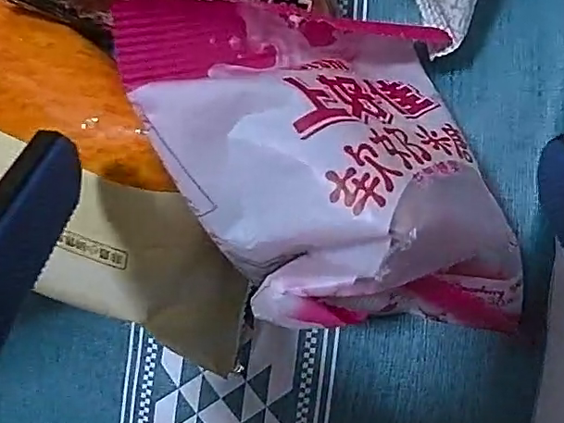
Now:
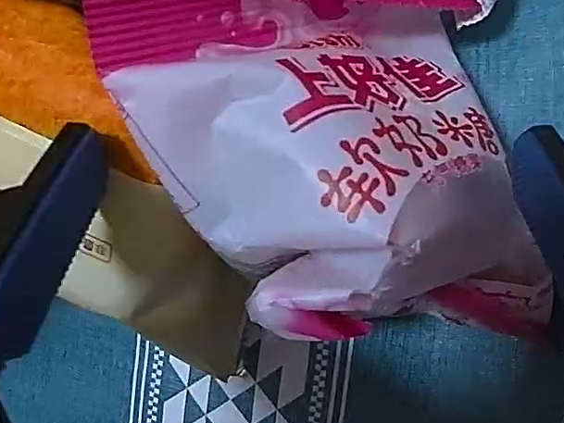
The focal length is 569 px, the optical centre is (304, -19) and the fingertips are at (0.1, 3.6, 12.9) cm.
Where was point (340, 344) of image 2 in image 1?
[327, 341]
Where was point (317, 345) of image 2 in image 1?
[308, 341]
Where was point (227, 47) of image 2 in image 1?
[234, 68]
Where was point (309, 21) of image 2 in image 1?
[303, 47]
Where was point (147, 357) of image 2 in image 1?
[139, 359]
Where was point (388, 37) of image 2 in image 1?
[371, 63]
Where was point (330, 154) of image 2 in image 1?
[336, 157]
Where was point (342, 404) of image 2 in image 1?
[328, 398]
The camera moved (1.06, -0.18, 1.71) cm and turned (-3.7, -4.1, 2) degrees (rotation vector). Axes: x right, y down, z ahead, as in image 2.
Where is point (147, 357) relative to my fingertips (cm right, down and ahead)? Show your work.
Same point in image 1: (139, 359)
Lens distortion: noticeable, but triangulation still works here
Corrected for the turn = (139, 359) rotated by (3.7, 4.1, -2) degrees = (200, 307)
Shift in x = 200 - 147 = 53 px
Pixels from centre = 200 - 304 = -104 px
Depth = (focal length · move right - pixels from centre · move ahead) / shift = (569 · 1.06 - (-104) · 1.71) / 53 = (603.14 - (-177.84)) / 53 = 780.98 / 53 = 14.7 cm
Right of the camera ≈ -5.0 cm
Down from the camera ≈ 12.0 cm
Offset = (right, down, depth) - fingertips = (-5.0, 12.0, 14.7) - (0.1, 3.6, 12.9) = (-5.1, 8.4, 1.8) cm
Would closing now pinch that exact spot? no
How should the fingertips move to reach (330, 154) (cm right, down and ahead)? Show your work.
Same point in image 1: (336, 157)
Lens distortion: small
Corrected for the turn = (336, 157) rotated by (3.7, 4.1, -2) degrees = (382, 117)
Shift in x = 382 - 330 = 52 px
Pixels from centre = 382 - 304 = 78 px
Depth = (focal length · move right - pixels from centre · move ahead) / shift = (569 · 1.06 - 78 · 1.71) / 52 = (603.14 - 133.38) / 52 = 469.76 / 52 = 9.0 cm
Right of the camera = (x - centre x) · depth / focal length = (330 - 304) · 9.0 / 569 = 0.4 cm
Down from the camera = (y - centre y) · depth / focal length = (154 - (-19)) · 9.0 / 569 = 2.7 cm
Offset = (right, down, depth) - fingertips = (0.4, 2.7, 9.0) - (0.1, 3.6, 12.9) = (0.3, -0.9, -3.9) cm
Would closing now pinch that exact spot? maybe
